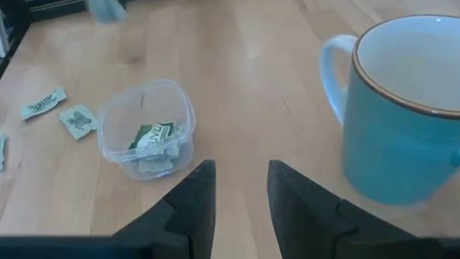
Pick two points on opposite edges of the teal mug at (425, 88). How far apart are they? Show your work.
True size ≈ 11.6 cm
Endpoints: (408, 16), (447, 180)
Apparent size = √((447 − 408)² + (180 − 16)²) = 169 px
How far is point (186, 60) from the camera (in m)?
0.416
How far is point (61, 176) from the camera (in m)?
0.314
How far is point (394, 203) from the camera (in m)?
0.239
